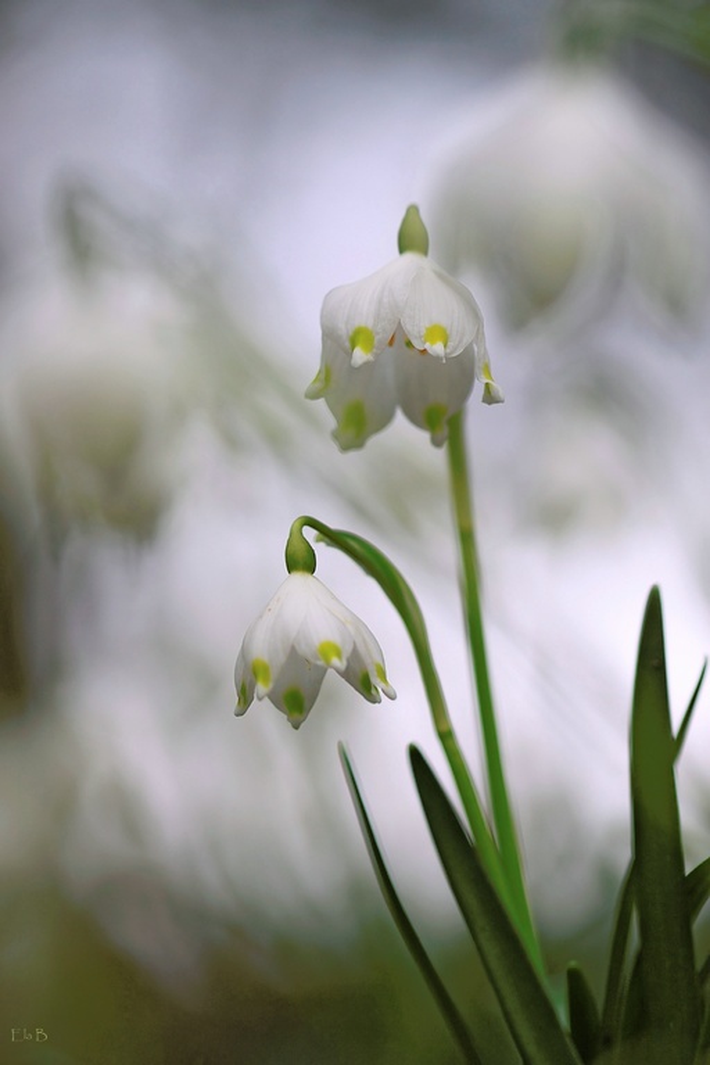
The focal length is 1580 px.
Input: Can you estimate how far the green leaf at (660, 859) is from the white petal at (275, 633)? A rough figure will do.
Output: 52 mm.
Input: The white petal at (275, 633): less than 420 mm from camera? True or false?
Output: True.
Input: Which is nearer to us in this shot, the spot at (569, 162) or the green leaf at (660, 859)?
Output: The green leaf at (660, 859).
Input: Using depth, how far is the spot at (408, 386) from the spot at (451, 418)? A rough figure will do.
Output: 7 mm.
Input: how far away is the spot at (569, 162) from the spot at (565, 88)
A rough figure will do.
Output: 12 mm.
Input: Depth of the spot at (408, 386) from the viewer? A rough figure will do.
Output: 207 mm.
